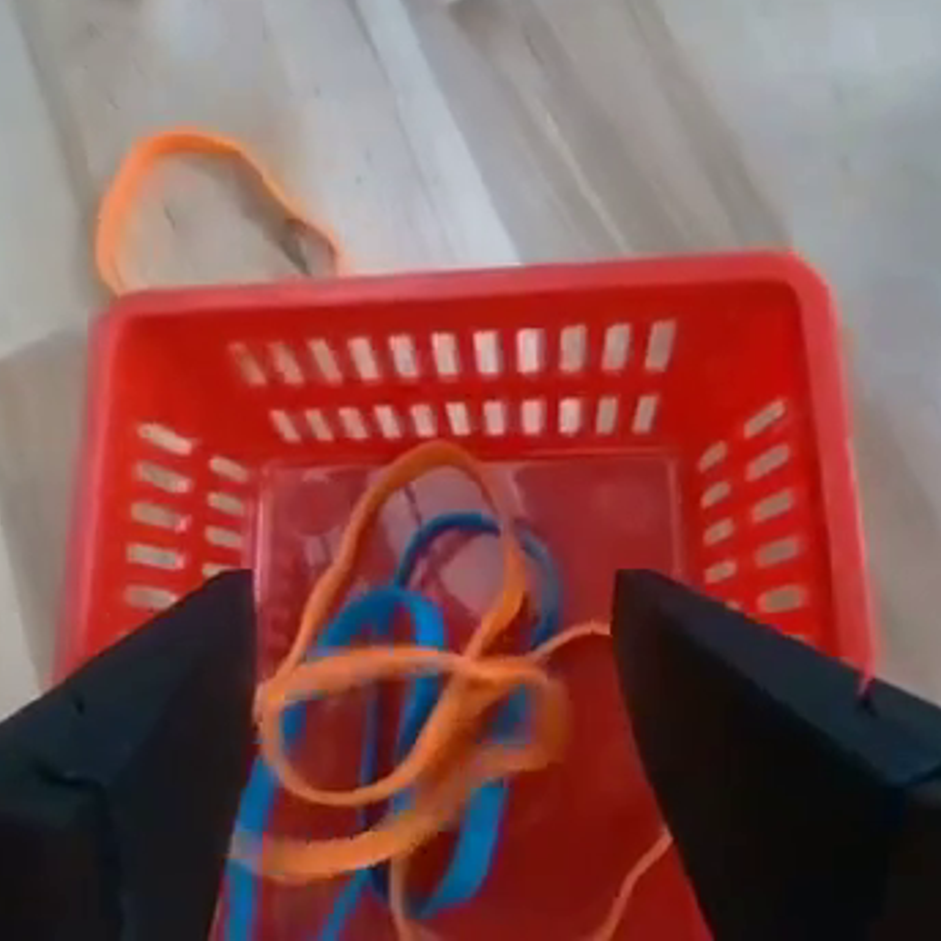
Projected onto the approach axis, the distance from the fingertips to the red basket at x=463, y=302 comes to 3.8 cm.
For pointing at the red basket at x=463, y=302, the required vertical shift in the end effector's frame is up.
